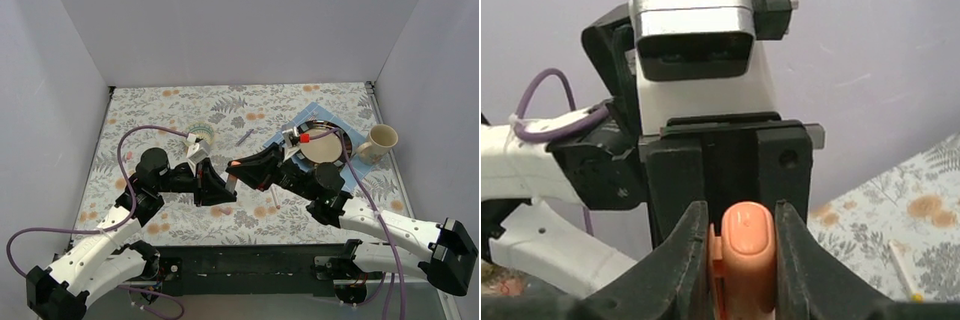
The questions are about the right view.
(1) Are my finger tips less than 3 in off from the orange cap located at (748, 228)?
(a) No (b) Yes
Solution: (b) Yes
